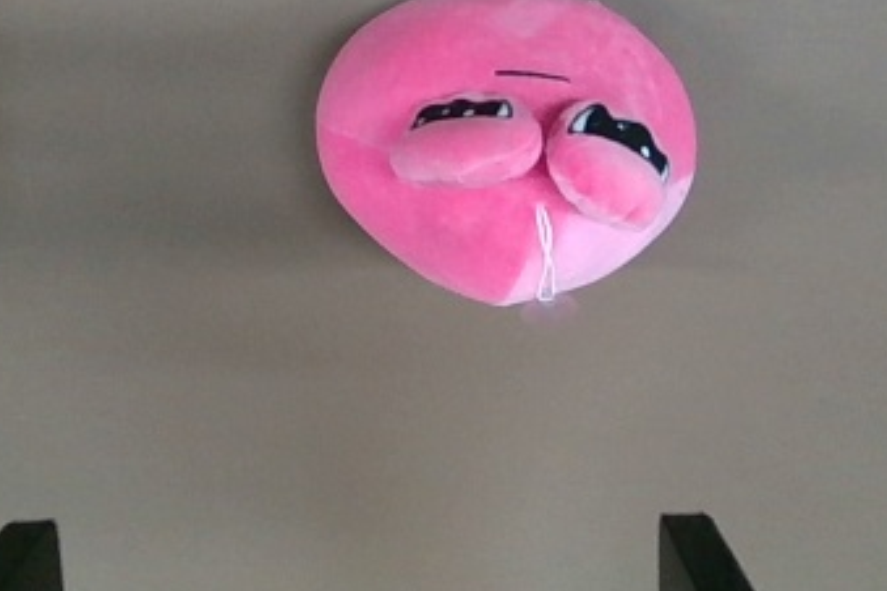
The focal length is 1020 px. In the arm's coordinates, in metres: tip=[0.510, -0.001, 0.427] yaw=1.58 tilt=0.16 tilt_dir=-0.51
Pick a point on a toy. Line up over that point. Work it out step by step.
Toy: pixel (506, 134)
Spot straight below the gripper: (444, 159)
Offset right in the image ≈ 0.025 m
Offset up in the image ≈ 0.010 m
Image right, in the arm's axes = (cos(yaw), sin(yaw)) = (cos(1.58), sin(1.58)) = (-0.009, 1.000)
Image up, in the arm's axes = (-sin(yaw), cos(yaw)) = (-1.000, -0.009)
Move = offset right * image right + offset up * image up = 0.025 * (-0.009, 1.000) + 0.010 * (-1.000, -0.009) = (-0.010, 0.025) m
Target = tip + move = (0.510, -0.001) + (-0.010, 0.025) = (0.500, 0.024) m
Distance to move = sqrt((-0.010)^2 + 0.025^2) = 0.027 m
Already lined up (within 0.02 m)? 0.027 >= 0.02, so no
